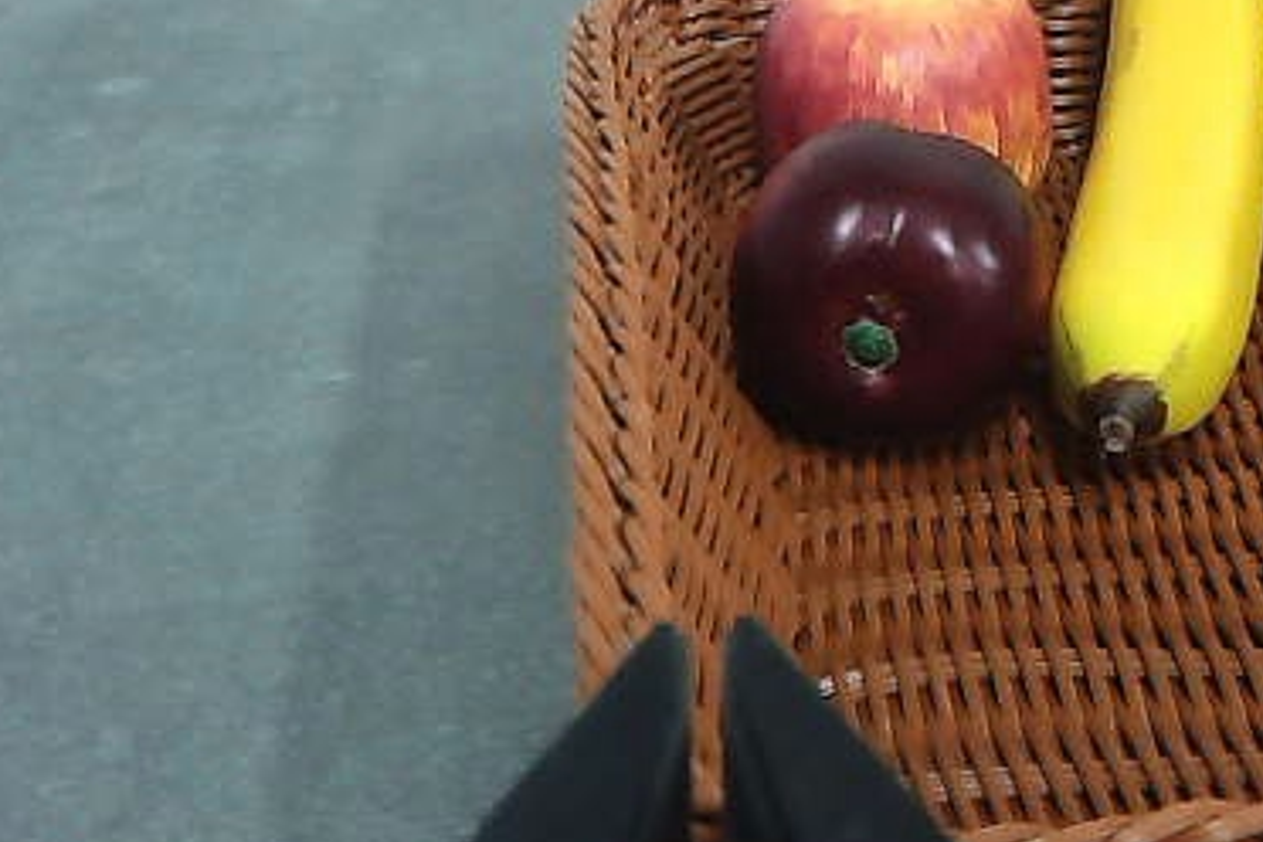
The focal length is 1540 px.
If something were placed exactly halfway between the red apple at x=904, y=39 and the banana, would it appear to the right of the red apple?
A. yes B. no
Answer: A.
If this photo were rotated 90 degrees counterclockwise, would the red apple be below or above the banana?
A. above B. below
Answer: B.
